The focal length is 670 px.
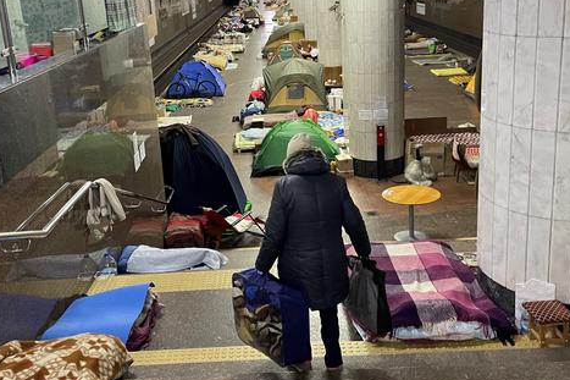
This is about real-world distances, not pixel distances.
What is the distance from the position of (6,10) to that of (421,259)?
391 cm

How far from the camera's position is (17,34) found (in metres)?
5.03

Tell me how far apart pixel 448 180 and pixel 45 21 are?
763 cm

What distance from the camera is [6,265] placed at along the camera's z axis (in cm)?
452

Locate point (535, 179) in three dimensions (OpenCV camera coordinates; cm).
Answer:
(175, -8, 479)

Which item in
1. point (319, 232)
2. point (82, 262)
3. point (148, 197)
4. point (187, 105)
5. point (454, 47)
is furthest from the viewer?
point (454, 47)

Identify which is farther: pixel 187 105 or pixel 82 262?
pixel 187 105

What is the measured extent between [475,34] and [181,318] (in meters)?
20.9

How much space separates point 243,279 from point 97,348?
100 centimetres

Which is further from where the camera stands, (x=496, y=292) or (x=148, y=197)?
(x=148, y=197)

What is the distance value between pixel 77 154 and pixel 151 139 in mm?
3314

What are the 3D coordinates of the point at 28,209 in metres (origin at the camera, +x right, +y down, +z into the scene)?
(-1.87, 0.14, 4.86)

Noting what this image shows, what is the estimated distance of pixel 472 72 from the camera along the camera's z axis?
67.6 feet

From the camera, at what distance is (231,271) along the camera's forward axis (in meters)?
6.90

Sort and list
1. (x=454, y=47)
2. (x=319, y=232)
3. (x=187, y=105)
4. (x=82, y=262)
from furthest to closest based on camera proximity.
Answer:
(x=454, y=47), (x=187, y=105), (x=82, y=262), (x=319, y=232)

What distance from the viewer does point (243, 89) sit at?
21.0 metres

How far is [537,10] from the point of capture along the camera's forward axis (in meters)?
4.44

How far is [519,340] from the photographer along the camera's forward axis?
488 cm

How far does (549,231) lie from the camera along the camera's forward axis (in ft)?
15.9

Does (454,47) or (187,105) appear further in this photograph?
(454,47)

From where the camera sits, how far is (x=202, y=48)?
31631 millimetres

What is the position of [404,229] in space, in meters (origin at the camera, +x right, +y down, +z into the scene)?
(1.68, 0.55, 9.62)

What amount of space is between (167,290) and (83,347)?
2262mm
